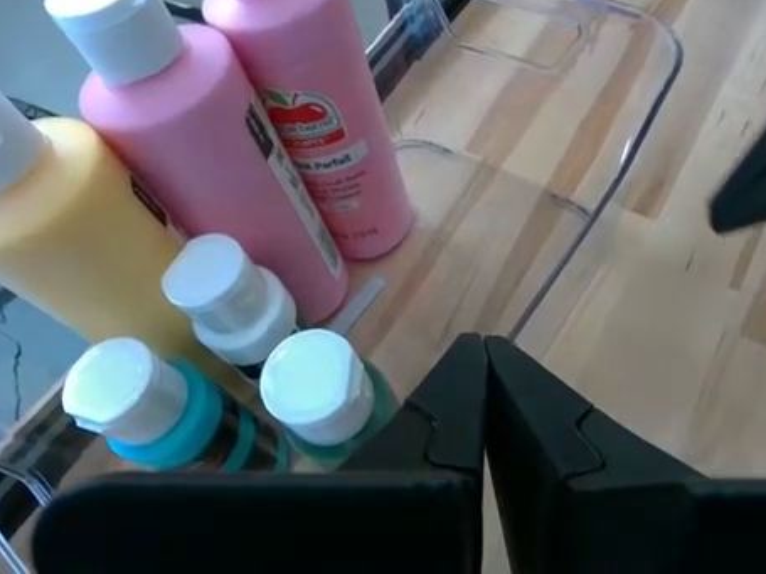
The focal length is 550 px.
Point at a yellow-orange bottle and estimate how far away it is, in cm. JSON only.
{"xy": [42, 214], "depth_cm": 14.4}
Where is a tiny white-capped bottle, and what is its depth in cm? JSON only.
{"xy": [233, 297], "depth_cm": 17.3}
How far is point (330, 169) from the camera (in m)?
0.233
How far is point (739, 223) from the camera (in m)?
0.191
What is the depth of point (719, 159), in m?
0.293
